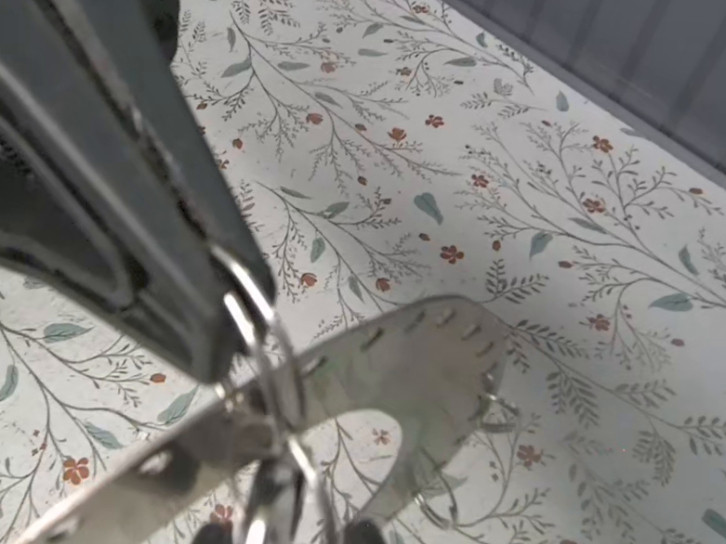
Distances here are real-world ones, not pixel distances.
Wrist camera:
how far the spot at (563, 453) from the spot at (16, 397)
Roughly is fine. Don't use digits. Thirteen inches
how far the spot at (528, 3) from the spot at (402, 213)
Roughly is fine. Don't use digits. Twelve inches
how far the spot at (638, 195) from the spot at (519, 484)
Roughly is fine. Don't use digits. Eleven inches
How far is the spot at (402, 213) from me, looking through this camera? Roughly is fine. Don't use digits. Twenty inches
